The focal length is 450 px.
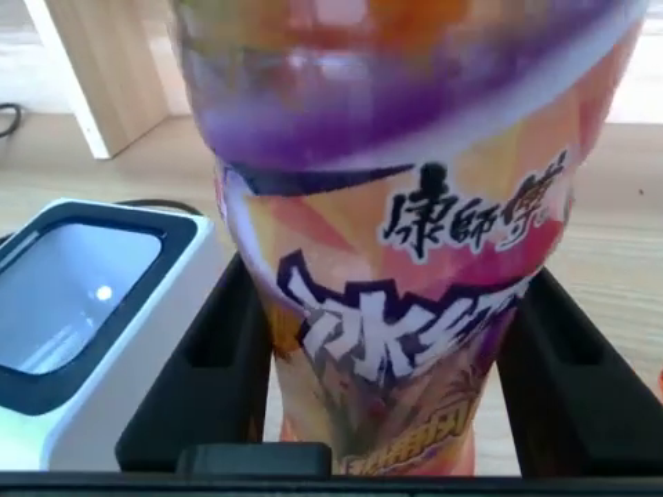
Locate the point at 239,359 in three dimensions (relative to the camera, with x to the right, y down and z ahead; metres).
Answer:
(-0.017, 0.020, 0.083)

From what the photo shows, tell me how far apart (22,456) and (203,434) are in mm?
101

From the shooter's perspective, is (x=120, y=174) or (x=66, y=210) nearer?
(x=66, y=210)

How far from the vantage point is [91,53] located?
1.274ft

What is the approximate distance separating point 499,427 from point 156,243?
156 millimetres

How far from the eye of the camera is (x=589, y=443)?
65 millimetres

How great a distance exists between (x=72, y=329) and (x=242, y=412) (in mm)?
114

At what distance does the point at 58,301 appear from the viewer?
0.564 feet

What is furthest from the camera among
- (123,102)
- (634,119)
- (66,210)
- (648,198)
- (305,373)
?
(123,102)

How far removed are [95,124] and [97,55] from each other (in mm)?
58

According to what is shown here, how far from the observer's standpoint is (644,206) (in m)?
0.283

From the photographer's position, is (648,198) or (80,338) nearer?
(80,338)

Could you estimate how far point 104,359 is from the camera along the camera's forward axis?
148 millimetres

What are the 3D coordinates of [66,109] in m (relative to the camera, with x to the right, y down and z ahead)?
(-0.287, -0.151, 0.501)

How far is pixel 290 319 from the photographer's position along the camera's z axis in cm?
8.0

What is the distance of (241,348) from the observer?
0.281 feet

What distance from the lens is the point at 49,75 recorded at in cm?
47.3

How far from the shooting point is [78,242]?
0.645ft

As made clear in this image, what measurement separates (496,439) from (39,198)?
1.246 feet

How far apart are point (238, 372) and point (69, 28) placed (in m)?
0.397

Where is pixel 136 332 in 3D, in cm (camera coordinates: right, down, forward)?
(-6.7, 2.9, 15.7)

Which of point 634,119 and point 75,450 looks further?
point 634,119

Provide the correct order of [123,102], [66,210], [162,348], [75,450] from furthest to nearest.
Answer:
[123,102] → [66,210] → [162,348] → [75,450]
